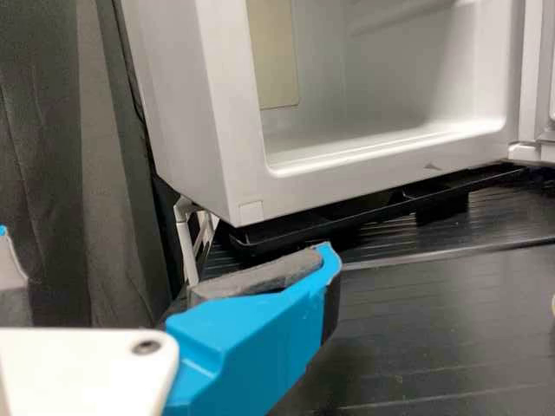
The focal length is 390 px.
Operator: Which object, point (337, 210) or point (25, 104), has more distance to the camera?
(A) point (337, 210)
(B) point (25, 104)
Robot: (B) point (25, 104)
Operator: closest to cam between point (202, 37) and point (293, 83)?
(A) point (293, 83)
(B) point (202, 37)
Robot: (B) point (202, 37)
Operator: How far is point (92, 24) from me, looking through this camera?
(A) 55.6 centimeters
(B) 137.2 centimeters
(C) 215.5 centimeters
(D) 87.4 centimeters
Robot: (A) 55.6 centimeters
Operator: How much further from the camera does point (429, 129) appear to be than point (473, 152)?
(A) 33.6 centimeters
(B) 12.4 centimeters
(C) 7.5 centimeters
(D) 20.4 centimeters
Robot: (C) 7.5 centimeters
